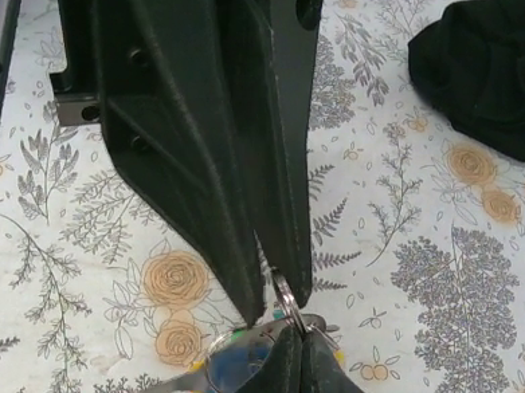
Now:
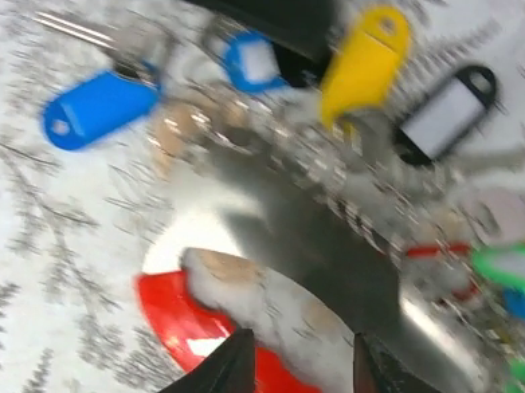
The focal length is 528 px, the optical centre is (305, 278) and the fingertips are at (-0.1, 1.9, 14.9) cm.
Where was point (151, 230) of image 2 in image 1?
[127, 322]
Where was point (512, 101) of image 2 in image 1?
[367, 293]
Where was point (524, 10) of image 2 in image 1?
[377, 249]
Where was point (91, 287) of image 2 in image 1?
[72, 351]
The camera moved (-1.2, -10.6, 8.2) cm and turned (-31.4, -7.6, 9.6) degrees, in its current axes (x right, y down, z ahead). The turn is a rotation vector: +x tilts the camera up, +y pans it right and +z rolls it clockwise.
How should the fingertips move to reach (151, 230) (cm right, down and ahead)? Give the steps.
Same point in image 1: (127, 322)
Lens distortion: small
With the camera's turn undone = (127, 322) rotated by (31.4, 7.6, -9.6) degrees = (175, 45)
Disparity in y = 45 - 230 = -185 px
Pixels from centre = 45 - 278 = -233 px
Depth = (focal length * move down - pixels from centre * move ahead) / disparity = (528 * (-10.6) - (-233) * 8.2) / (-185) = (-5596.8 - (-1910.6)) / (-185) = -3686.2 / (-185) = 19.9 cm
Right of the camera = (x - centre x) * depth / focal length = (151 - 305) * 19.9 / 528 = -5.8 cm
Down from the camera = (y - centre y) * depth / focal length = (230 - 278) * 19.9 / 528 = -1.8 cm
From the fingertips = (right, down, depth) - fingertips = (-5.8, -1.8, 19.9) - (-0.1, 1.9, 14.9) = (-5.7, -3.7, 5.0) cm
Is that point where the fingertips would close? no
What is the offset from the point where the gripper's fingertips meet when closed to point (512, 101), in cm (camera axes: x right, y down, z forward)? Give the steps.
Same point in image 1: (367, 293)
Lens distortion: small
With the camera's turn undone = (367, 293) rotated by (31.4, 7.6, -9.6) degrees = (431, -48)
Disparity in y = -48 - 101 = -149 px
Pixels from centre = -48 - 278 = -326 px
Depth = (focal length * move down - pixels from centre * move ahead) / disparity = (528 * (-10.6) - (-326) * 8.2) / (-149) = (-5596.8 - (-2673.2)) / (-149) = -2923.6 / (-149) = 19.6 cm
Right of the camera = (x - centre x) * depth / focal length = (512 - 305) * 19.6 / 528 = 7.7 cm
Down from the camera = (y - centre y) * depth / focal length = (101 - 278) * 19.6 / 528 = -6.6 cm
From the fingertips = (right, down, depth) - fingertips = (7.7, -6.6, 19.6) - (-0.1, 1.9, 14.9) = (7.8, -8.5, 4.7) cm
Is that point where the fingertips would close? no
